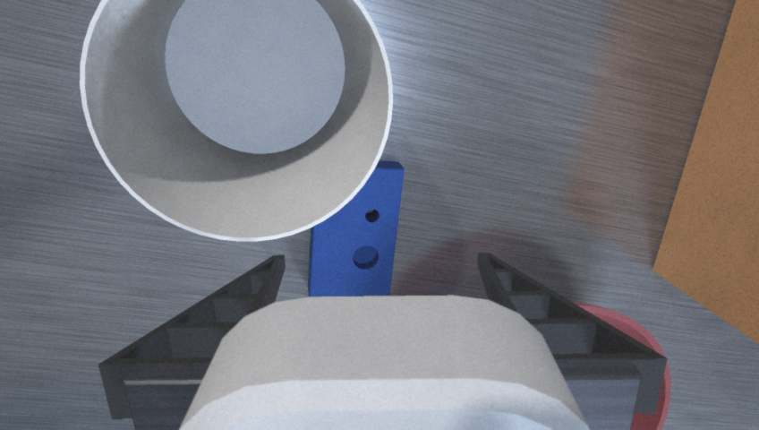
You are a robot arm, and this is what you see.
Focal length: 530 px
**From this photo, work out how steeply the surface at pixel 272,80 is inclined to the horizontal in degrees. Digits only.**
0

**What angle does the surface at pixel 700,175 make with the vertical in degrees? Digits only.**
0

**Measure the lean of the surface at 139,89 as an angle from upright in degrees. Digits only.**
1

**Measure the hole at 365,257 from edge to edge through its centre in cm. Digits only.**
1

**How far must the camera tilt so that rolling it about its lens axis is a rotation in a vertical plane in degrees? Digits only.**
67

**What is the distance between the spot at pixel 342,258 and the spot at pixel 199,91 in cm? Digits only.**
9

